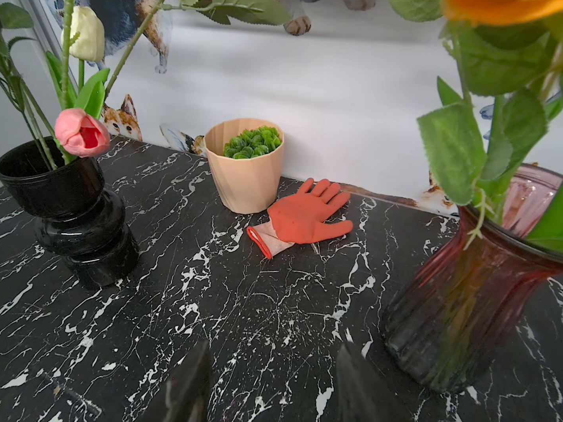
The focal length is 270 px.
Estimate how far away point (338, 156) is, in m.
0.54
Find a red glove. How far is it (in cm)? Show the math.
Location: (300, 213)
Edges: (247, 232), (349, 199)
Span in pixels = √((349 - 247)² + (232 - 199)²) = 107 px
Actual span ≈ 19.6 cm
Distance = focal length × actual span / span in pixels = 270 × 19.6 / 107 = 49.5 cm
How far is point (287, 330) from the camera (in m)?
0.34
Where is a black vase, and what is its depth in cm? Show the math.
Location: (81, 229)
Edges: (36, 234), (104, 189)
Span in pixels = √((104 - 36)² + (234 - 189)²) = 82 px
Actual span ≈ 9.7 cm
Distance = focal length × actual span / span in pixels = 270 × 9.7 / 82 = 31.9 cm
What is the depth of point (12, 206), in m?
0.51
